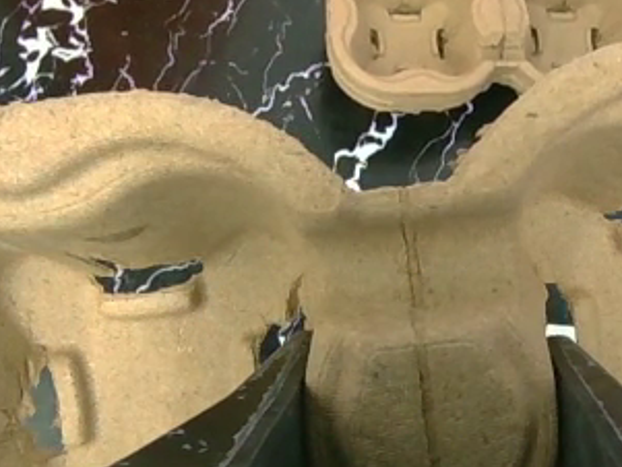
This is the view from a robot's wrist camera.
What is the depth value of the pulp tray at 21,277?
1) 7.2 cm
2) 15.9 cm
2
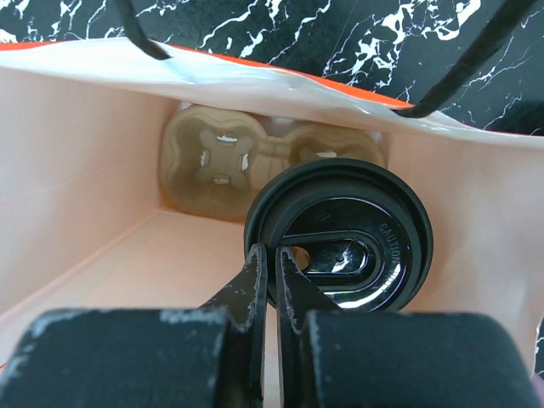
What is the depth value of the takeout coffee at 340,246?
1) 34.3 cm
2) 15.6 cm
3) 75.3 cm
2
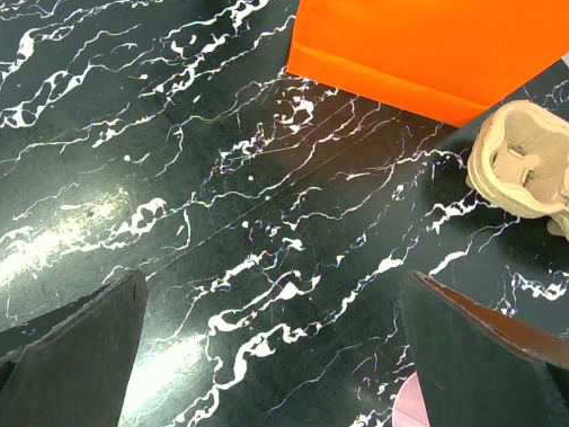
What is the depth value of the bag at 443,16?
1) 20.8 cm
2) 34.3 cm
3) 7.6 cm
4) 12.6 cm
2
